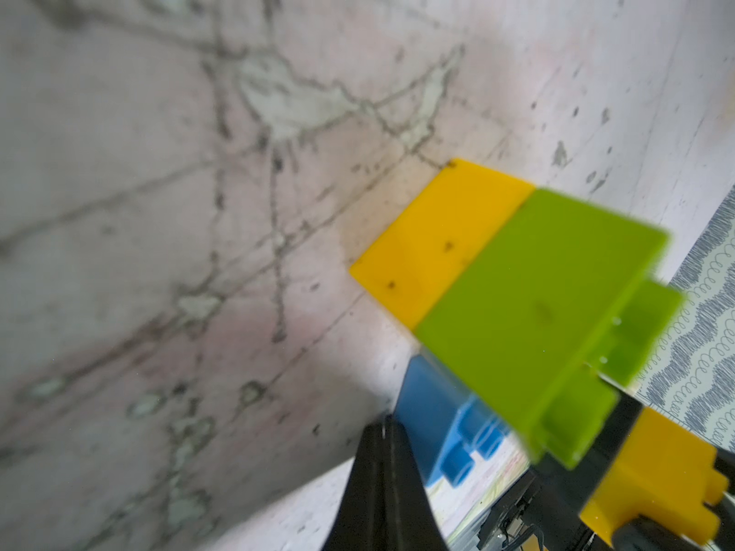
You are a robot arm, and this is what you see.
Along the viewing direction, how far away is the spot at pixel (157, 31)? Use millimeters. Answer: I'd estimate 32 mm.
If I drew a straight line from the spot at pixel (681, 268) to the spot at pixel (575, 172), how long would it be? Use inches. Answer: Looks like 24.6 in.
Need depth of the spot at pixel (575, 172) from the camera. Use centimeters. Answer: 9.9 cm.
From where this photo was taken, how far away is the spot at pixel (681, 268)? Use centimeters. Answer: It's 50.5 cm away.
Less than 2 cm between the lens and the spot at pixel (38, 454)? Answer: no
